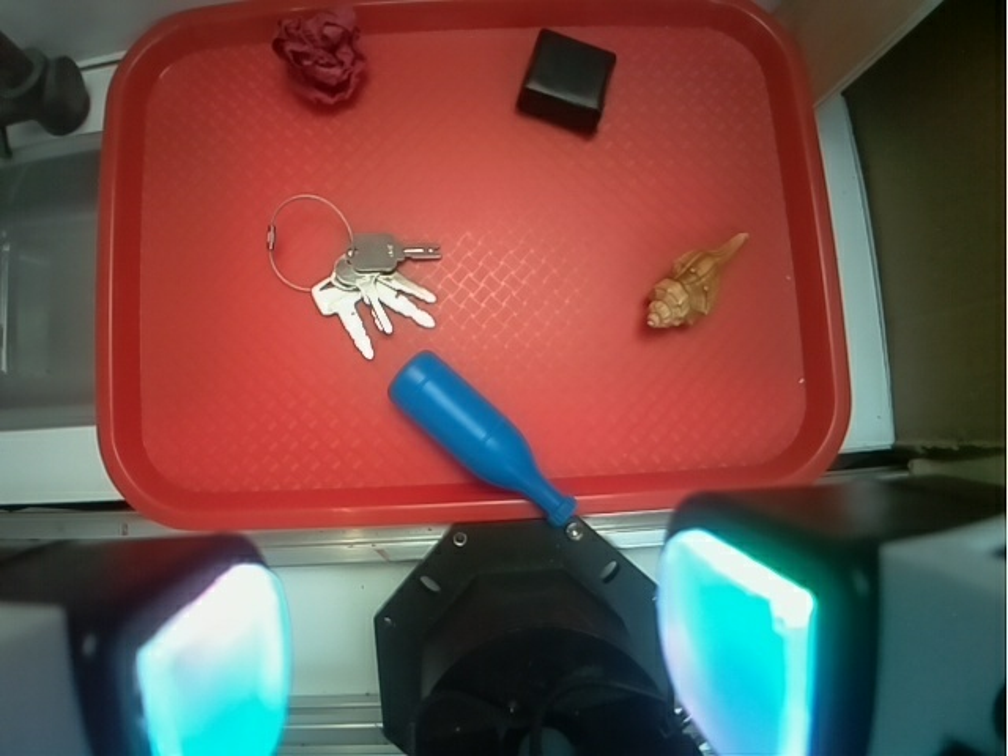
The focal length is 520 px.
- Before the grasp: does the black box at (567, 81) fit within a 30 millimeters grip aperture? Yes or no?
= no
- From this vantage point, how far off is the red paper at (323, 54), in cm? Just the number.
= 28.1
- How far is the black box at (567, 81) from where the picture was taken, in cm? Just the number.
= 28.8
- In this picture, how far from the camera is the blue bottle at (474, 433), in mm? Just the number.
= 260
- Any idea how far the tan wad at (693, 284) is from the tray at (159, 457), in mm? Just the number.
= 308
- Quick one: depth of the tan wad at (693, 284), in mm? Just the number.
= 265
